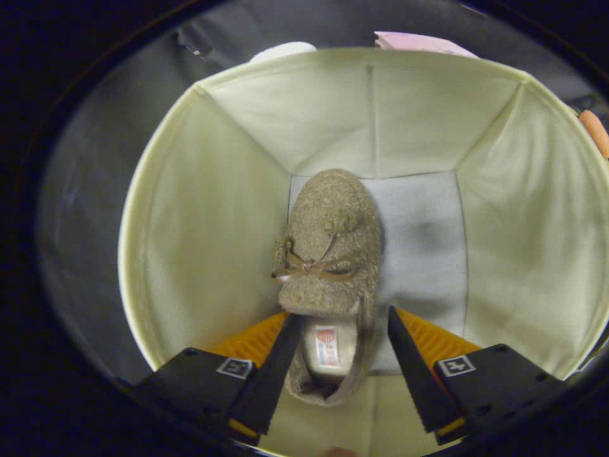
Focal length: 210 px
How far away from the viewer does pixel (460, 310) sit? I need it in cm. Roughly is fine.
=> 15 cm
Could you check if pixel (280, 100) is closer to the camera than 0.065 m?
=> no
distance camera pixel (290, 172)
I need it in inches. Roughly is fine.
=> 9 in
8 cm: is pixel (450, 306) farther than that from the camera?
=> yes
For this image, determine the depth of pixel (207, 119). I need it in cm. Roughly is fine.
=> 11 cm
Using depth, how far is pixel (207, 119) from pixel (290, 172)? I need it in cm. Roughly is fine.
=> 12 cm
